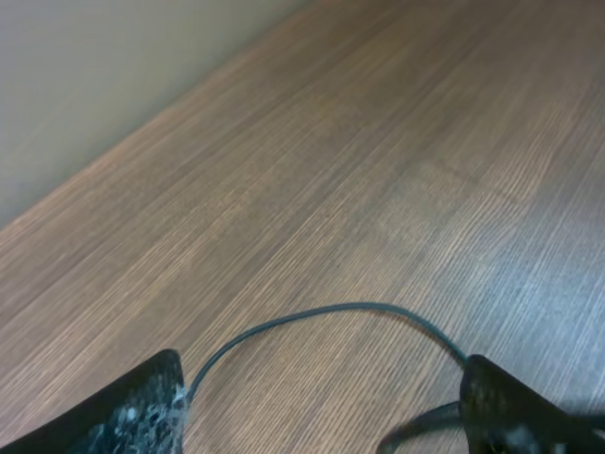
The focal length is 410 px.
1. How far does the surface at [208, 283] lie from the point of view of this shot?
It's 12.9 in away.
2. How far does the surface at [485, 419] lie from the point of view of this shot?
It's 3.2 in away.
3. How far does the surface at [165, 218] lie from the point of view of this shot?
It's 14.7 in away.
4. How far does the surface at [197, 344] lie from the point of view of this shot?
It's 11.7 in away.
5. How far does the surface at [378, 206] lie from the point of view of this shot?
It's 13.9 in away.
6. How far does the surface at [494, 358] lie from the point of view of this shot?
It's 10.4 in away.
